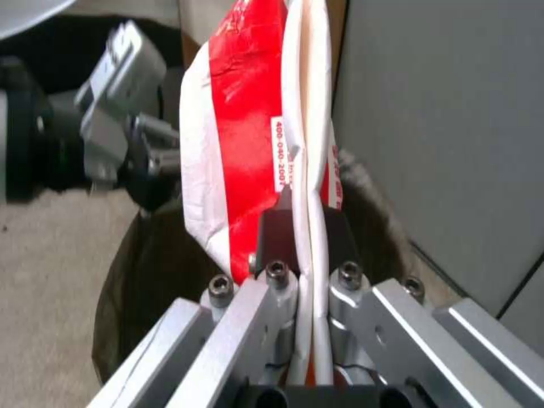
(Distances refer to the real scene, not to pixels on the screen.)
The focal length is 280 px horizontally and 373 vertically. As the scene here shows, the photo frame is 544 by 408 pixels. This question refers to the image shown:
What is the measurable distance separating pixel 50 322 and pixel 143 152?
1.630 feet

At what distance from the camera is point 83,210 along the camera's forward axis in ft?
2.492

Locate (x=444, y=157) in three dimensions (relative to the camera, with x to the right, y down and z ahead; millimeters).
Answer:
(385, -73, 610)

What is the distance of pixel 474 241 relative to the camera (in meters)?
0.608

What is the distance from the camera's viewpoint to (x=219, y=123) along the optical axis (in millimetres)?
161

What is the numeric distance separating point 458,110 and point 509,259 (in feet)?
0.828

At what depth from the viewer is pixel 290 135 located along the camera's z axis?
5.37 inches

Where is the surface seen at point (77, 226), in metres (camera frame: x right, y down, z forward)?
(-0.512, 0.052, 0.721)

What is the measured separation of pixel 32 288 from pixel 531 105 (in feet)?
3.325

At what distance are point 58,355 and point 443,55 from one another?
87.0cm

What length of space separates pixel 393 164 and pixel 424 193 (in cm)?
9.6

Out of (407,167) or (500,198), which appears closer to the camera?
(500,198)

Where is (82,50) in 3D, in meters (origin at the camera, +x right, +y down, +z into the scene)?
(-0.521, -0.310, 0.753)

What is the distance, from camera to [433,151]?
628mm

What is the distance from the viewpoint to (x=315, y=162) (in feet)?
0.435

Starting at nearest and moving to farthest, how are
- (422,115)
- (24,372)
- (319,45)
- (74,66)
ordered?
(319,45) → (24,372) → (422,115) → (74,66)

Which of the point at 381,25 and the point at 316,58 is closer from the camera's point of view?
the point at 316,58

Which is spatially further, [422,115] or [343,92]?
[343,92]

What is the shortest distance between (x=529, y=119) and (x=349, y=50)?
1.345 ft

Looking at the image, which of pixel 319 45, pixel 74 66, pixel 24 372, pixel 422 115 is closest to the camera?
pixel 319 45

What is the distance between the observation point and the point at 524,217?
20.29 inches

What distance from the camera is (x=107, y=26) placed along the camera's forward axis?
30.14 inches

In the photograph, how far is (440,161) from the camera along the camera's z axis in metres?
0.620
